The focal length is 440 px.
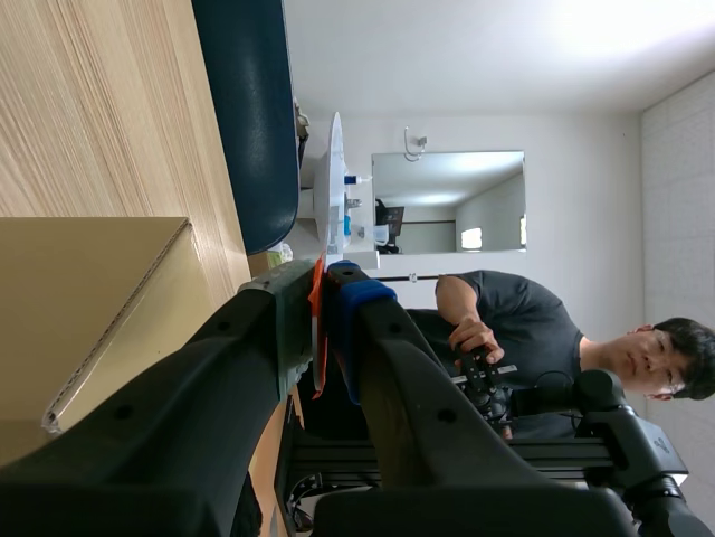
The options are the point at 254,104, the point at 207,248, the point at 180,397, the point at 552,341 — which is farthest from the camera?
the point at 552,341

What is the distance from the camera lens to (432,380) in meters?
0.074

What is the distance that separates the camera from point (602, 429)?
0.894 meters

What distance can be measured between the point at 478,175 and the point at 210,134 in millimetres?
2787

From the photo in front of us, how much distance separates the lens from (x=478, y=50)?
2042 millimetres

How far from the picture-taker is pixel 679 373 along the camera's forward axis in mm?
969

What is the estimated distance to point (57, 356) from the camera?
0.117 meters

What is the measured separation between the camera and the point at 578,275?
2.785m

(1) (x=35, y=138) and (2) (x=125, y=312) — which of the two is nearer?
(2) (x=125, y=312)

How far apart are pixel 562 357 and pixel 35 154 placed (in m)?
1.157

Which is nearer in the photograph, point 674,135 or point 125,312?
point 125,312

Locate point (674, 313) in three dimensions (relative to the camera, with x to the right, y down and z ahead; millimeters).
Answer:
(1782, 274, 2480)

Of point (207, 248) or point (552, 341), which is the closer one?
point (207, 248)

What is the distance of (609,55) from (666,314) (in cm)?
150.7

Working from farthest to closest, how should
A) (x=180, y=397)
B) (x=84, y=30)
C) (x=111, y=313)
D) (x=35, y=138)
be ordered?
1. (x=84, y=30)
2. (x=35, y=138)
3. (x=111, y=313)
4. (x=180, y=397)

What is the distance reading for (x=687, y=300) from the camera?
2.379 meters

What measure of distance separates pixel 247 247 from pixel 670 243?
8.804ft

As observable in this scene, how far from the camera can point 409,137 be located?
2861 mm

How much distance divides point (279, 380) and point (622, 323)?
3.166 meters

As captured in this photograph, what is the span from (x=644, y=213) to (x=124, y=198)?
310.4cm

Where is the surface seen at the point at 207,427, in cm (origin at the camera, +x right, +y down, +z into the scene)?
(-2.6, 2.7, 7.2)

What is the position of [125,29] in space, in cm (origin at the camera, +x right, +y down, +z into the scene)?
(-17.6, -17.4, 31.8)

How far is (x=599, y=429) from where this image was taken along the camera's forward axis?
0.899 meters
